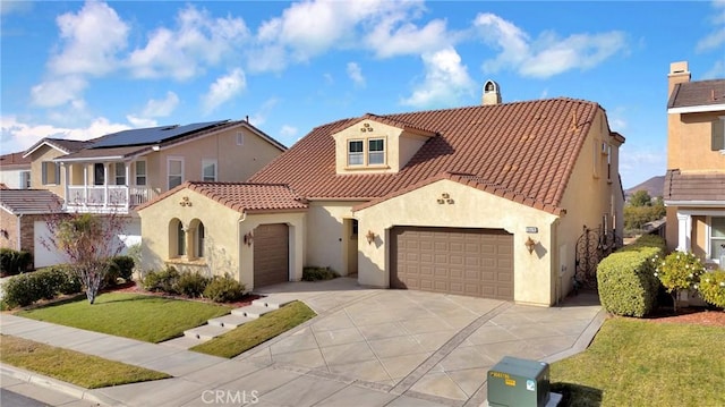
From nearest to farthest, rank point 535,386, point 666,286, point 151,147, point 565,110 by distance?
point 535,386
point 666,286
point 565,110
point 151,147

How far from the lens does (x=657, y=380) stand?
8.67 m

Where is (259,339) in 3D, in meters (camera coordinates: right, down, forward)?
(-2.60, 3.45, 12.26)

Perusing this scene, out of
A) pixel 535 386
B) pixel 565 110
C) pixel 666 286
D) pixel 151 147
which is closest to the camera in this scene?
pixel 535 386

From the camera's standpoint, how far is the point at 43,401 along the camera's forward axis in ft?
31.3

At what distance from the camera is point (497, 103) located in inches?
947

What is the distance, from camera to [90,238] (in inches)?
703

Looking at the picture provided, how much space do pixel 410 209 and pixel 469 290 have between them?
3379mm

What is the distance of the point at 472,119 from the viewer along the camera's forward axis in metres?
22.6

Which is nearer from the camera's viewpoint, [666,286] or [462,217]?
[666,286]

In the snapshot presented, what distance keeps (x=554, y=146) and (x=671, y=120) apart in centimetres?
371

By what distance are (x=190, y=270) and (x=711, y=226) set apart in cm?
1727

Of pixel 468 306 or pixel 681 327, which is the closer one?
pixel 681 327

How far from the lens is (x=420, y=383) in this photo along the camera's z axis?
9297 mm

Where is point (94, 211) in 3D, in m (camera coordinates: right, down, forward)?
(-13.94, 0.41, 25.16)

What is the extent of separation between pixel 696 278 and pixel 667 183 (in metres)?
3.87

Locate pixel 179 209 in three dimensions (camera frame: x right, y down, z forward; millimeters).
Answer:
(-6926, 214, 18297)

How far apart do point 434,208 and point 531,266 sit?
3655 millimetres

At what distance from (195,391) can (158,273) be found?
31.9 ft

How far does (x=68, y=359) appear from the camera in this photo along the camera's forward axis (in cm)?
1145

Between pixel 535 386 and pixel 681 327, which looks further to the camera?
pixel 681 327

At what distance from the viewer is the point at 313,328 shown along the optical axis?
1295 centimetres

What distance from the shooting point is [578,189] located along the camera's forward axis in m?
17.2
